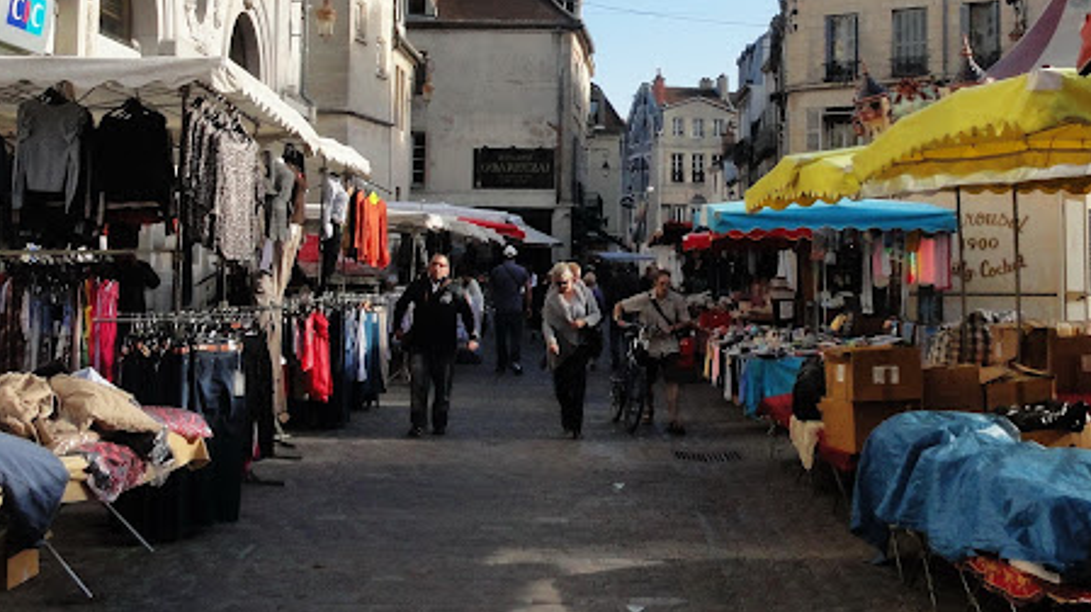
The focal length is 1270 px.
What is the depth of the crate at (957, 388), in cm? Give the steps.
Edge pixels: (922, 388), (983, 388)
Actual size ≈ 39.3 cm
Size in pixels = 983 − 922 = 61 px
Distance from the camera = focal length × actual size / size in pixels = 1270 × 39.3 / 61 = 818.2 cm
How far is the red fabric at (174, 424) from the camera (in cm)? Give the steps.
Edge pixels: (146, 406), (208, 438)
Actual size ≈ 40.2 cm
Size in pixels = √((208 − 146)² + (438 − 406)²) = 70 px
Distance from the camera = focal length × actual size / size in pixels = 1270 × 40.2 / 70 = 729.3 cm
